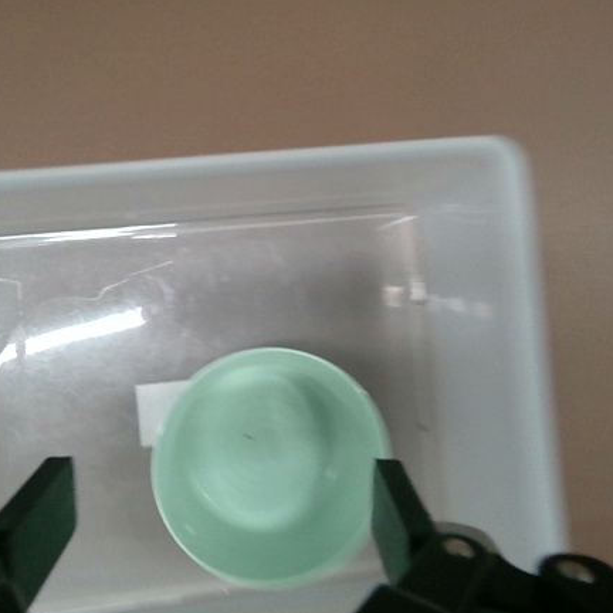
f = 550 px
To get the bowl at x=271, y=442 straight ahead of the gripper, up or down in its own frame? down
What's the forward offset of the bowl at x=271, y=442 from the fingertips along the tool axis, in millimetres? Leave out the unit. 159
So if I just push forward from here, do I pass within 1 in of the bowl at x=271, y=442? no
